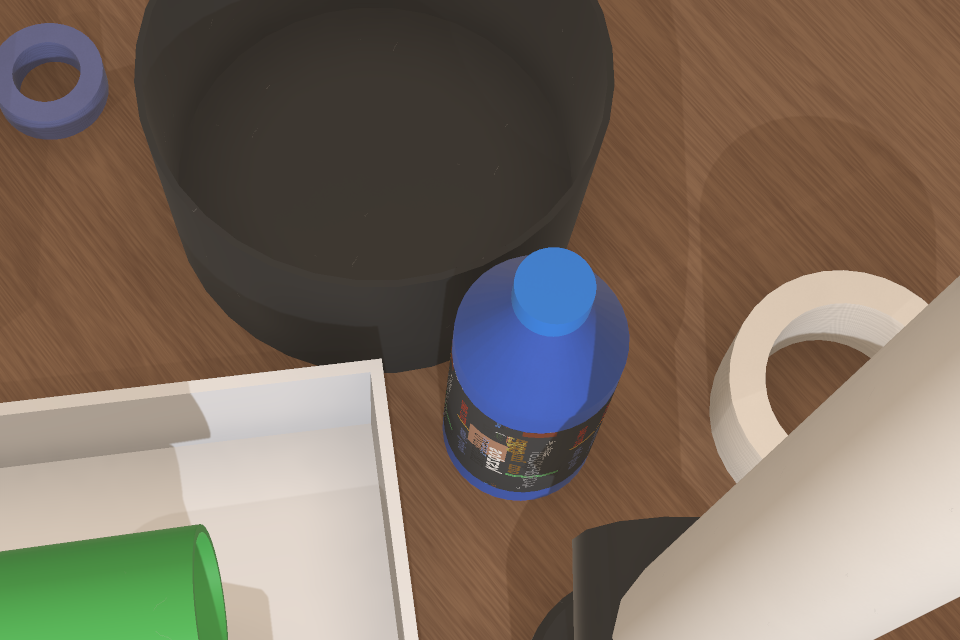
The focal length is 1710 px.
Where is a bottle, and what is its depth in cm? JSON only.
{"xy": [532, 373], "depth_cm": 64.4}
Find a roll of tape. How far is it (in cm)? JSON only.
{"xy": [64, 109], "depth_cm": 80.6}
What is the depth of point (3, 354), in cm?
78.2
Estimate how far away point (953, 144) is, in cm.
84.8
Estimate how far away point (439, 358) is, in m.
0.783
